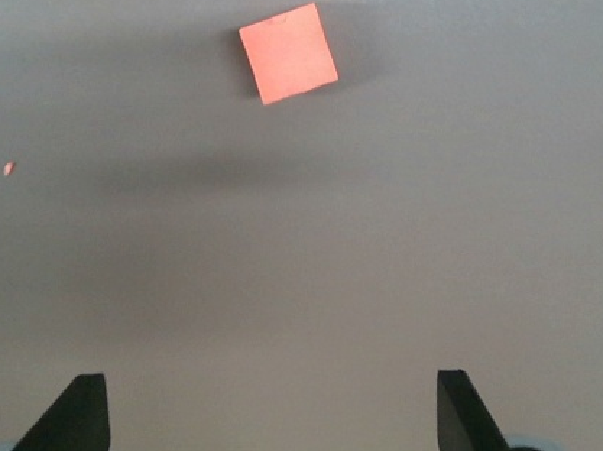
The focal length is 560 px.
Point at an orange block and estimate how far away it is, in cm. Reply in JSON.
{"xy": [288, 52], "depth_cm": 44.0}
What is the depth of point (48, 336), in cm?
57.1
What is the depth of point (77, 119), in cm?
49.8
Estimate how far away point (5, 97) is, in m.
0.493
